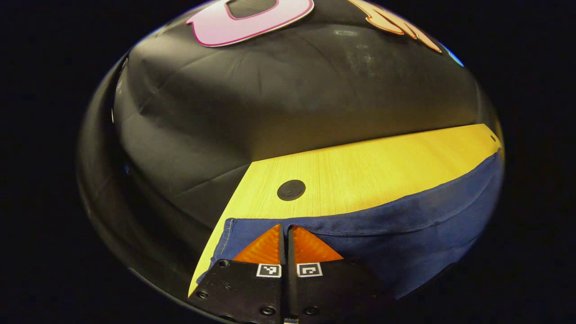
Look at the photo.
From this vantage point, how far off is the spot at pixel (257, 141)?
344 mm

From this vantage point, how far off is the spot at pixel (305, 58)?
197 mm

From this vantage point, how far off is the spot at pixel (329, 139)?
316 mm

